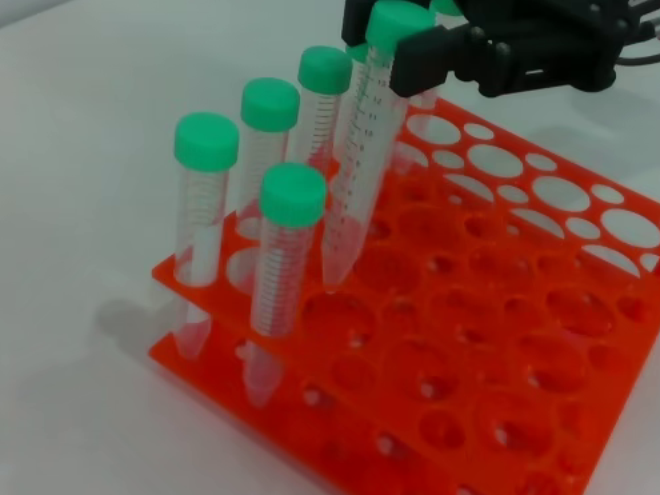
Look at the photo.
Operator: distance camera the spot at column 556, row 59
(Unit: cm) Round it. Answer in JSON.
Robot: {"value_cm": 26}
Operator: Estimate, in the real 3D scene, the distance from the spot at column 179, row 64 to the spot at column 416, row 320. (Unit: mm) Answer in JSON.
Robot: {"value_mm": 277}
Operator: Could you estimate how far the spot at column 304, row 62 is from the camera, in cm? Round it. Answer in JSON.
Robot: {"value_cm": 31}
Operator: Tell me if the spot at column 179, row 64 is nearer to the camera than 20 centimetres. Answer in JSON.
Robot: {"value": false}
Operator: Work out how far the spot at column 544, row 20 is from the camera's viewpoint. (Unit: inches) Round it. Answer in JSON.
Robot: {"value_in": 11}
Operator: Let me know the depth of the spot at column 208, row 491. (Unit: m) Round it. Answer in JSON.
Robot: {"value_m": 0.29}
